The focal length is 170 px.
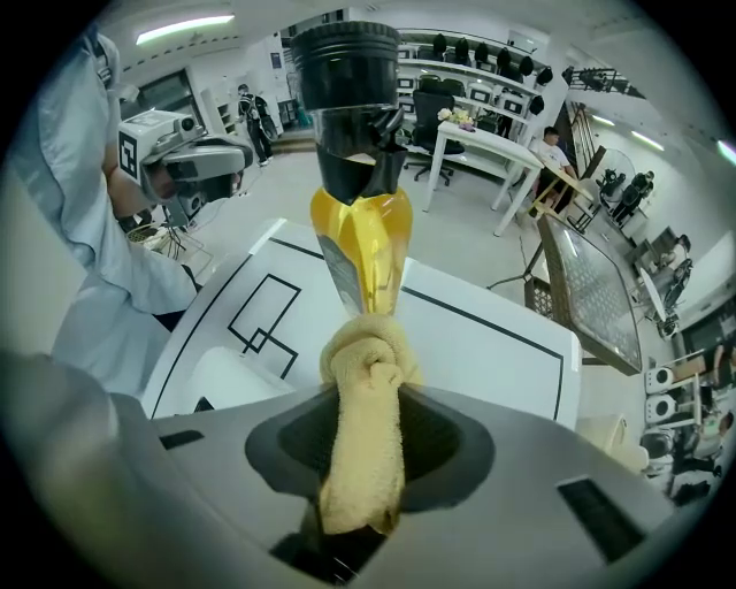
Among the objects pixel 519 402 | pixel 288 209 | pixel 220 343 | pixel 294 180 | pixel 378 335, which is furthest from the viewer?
pixel 294 180

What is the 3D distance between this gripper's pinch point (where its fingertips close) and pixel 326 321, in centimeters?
11.3

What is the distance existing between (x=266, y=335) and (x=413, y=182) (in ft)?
7.792

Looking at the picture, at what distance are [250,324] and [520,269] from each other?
185.4 cm

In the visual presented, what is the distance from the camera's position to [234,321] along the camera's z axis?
0.206 m

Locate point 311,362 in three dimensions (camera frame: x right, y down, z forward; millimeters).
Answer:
(-70, 74, 184)

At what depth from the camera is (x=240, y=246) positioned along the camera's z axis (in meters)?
0.277

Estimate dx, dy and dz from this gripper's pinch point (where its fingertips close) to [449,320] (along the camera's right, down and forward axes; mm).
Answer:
(101, -25, 96)

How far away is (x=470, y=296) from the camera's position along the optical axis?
216mm

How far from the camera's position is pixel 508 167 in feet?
6.629

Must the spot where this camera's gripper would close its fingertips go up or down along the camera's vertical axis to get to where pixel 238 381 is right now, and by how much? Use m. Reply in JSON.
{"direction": "down", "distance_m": 0.049}

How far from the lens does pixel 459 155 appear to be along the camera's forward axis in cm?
208.2

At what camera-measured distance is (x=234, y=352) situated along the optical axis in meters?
0.185

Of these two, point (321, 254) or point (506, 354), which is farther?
point (321, 254)

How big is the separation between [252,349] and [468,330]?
269mm

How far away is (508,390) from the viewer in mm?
157

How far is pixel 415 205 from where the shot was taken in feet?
5.478

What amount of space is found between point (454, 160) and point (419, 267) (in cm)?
296.7

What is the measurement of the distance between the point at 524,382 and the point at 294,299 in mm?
312

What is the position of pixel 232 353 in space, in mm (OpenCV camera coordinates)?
(-181, 73, 184)

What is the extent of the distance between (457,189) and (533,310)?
1.884 metres

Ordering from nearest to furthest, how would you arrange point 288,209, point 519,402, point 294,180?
point 519,402 < point 288,209 < point 294,180

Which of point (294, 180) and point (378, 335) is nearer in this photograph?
point (378, 335)

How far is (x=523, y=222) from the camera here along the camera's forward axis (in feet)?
5.270

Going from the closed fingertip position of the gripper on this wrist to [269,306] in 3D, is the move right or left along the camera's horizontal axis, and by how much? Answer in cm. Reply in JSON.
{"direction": "left", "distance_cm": 13.2}

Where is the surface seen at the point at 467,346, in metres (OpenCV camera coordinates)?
(0.112, 0.058, 0.186)
